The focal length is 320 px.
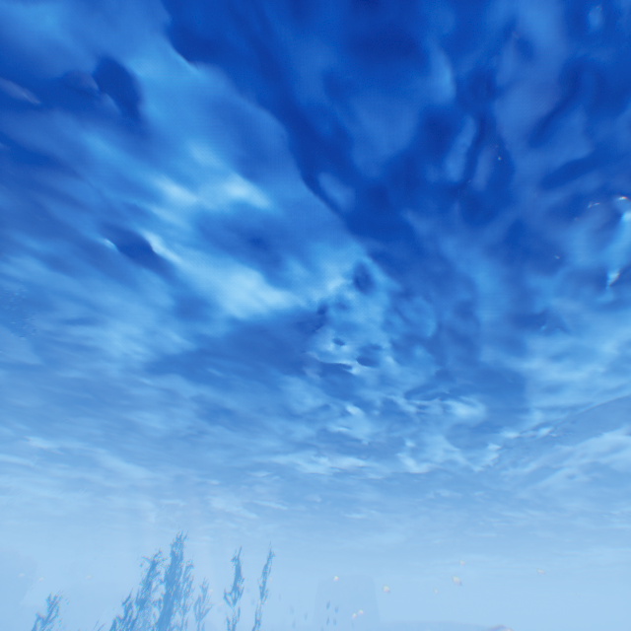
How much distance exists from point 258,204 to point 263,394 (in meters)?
8.98

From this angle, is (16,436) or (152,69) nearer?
(152,69)

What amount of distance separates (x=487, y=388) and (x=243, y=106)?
1297 centimetres

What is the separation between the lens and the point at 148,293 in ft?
32.9

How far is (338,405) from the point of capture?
14477 millimetres

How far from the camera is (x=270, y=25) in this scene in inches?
214

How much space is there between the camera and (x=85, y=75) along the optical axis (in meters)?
6.07

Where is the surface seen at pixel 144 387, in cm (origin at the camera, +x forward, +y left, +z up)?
(1416, 768, -325)

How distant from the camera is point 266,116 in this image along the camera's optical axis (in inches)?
253

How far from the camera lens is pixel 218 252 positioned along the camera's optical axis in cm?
882

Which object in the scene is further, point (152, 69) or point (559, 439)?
point (559, 439)

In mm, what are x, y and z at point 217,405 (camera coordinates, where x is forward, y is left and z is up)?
(15000, 4664, -4289)

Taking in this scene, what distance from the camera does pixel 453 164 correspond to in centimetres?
689

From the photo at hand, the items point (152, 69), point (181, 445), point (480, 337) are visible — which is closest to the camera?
point (152, 69)

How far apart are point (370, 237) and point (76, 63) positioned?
6913mm

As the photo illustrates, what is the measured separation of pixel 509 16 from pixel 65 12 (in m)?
7.53

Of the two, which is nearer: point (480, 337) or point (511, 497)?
point (480, 337)

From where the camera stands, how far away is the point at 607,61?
5.57 meters

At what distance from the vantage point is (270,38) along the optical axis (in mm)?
5562

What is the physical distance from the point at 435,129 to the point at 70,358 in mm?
14978

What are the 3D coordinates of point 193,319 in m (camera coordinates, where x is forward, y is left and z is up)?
(10.83, 4.18, -0.15)

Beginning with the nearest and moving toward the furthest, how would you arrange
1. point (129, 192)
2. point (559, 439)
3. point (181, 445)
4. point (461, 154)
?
point (461, 154) → point (129, 192) → point (559, 439) → point (181, 445)

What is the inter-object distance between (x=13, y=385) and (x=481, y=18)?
20.8 m
